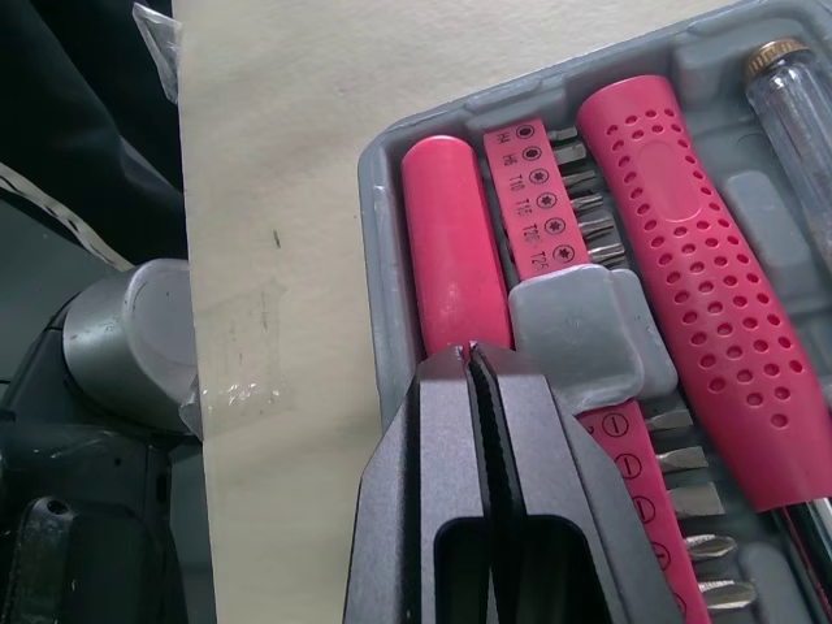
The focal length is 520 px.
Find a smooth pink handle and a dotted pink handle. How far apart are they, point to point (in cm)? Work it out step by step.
Smooth pink handle: pixel (450, 247), depth: about 12.1 cm
Dotted pink handle: pixel (690, 260), depth: about 10.6 cm
Offset in the image plane: about 4.9 cm
Depth offset = 12.1 - 10.6 = 1.5 cm
Distance = sqrt(offset in the image plane^2 + depth offset^2) = sqrt(4.9^2 + 1.5^2) = 5.1 cm
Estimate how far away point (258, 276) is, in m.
0.166
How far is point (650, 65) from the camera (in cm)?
12.9
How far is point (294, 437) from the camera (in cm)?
14.0
